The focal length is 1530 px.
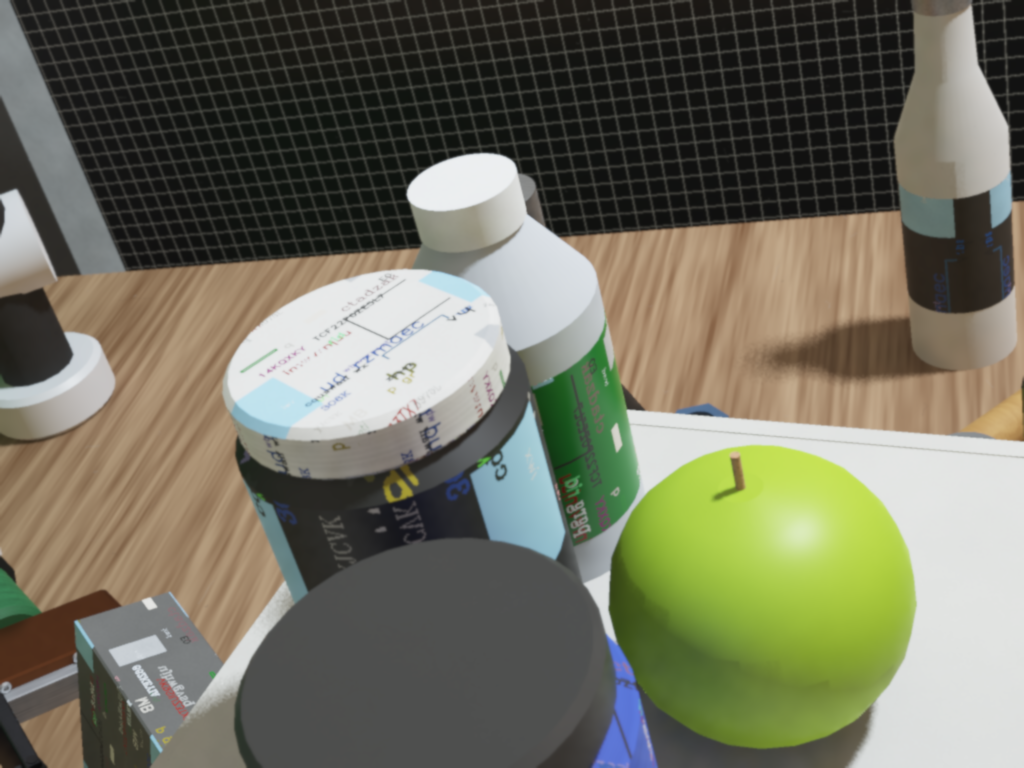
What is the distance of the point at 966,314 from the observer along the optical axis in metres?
0.865

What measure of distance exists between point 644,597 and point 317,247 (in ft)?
3.730

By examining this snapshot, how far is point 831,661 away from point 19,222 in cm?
76.8

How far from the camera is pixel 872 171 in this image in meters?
1.287

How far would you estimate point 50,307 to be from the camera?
1.042 meters

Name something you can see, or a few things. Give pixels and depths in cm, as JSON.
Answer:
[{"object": "bottle", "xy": [955, 198], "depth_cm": 82.3}]

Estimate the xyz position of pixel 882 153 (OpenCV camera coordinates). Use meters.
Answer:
(0.309, -0.192, 1.275)

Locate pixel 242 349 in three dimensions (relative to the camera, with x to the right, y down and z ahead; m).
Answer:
(-0.065, -0.008, 0.371)

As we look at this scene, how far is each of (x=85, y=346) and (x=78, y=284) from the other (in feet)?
0.574

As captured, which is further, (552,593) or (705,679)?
(705,679)

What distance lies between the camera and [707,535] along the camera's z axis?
358 millimetres

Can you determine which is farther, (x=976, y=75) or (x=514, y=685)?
(x=976, y=75)

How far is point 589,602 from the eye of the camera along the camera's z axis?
0.288 metres

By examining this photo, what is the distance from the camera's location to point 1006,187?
83.2 cm

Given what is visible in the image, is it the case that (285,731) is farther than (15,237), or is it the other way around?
(15,237)

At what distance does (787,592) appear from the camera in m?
0.349

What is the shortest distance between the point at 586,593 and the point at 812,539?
3.30 inches

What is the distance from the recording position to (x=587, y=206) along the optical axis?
1370 mm
